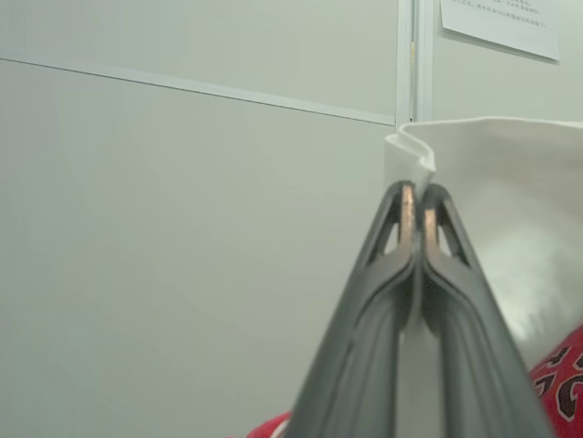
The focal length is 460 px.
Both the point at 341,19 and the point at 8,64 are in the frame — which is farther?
the point at 341,19

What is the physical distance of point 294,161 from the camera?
1.976 feet

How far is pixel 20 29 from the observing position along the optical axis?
22.76 inches

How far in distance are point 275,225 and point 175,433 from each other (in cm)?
24.6

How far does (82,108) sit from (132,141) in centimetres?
6.6

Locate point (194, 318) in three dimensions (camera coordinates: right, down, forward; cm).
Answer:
(-10.4, 10.9, 55.0)

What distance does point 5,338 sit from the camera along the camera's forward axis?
1.717 feet

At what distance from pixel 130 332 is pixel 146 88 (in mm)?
284

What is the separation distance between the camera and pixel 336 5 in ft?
2.139

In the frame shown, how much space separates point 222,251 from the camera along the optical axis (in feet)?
1.862

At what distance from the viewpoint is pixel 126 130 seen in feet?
1.894

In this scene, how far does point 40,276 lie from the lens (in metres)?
0.536

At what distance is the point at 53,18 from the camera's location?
1.924 feet

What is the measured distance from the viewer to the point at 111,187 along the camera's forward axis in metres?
0.563

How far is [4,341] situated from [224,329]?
0.689 ft

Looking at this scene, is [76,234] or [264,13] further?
[264,13]

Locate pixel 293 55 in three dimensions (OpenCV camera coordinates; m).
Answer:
(0.002, -0.229, 0.627)

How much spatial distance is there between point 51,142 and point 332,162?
0.321 meters

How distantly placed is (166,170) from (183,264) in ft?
0.373

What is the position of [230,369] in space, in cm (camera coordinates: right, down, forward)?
(-6.5, 16.7, 54.9)
